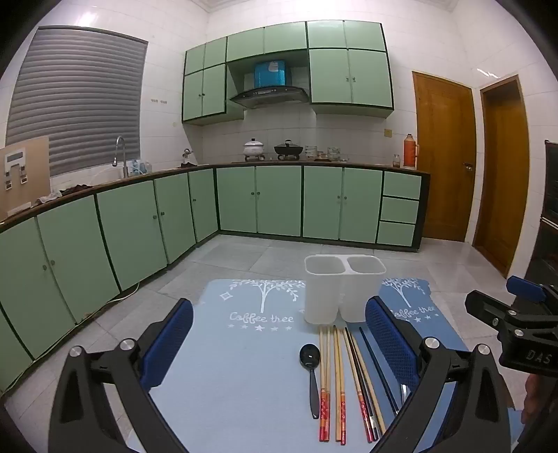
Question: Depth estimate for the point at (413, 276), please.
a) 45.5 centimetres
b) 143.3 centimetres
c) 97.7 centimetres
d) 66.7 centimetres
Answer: b

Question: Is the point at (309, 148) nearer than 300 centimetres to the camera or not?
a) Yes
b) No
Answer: a

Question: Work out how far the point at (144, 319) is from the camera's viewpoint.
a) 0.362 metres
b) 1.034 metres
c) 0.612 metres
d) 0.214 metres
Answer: b

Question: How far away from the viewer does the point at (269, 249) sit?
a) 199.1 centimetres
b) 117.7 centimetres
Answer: a

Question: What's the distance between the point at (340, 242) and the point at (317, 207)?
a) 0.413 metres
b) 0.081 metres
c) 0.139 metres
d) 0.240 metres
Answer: a

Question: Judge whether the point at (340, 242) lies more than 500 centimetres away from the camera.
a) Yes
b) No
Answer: b

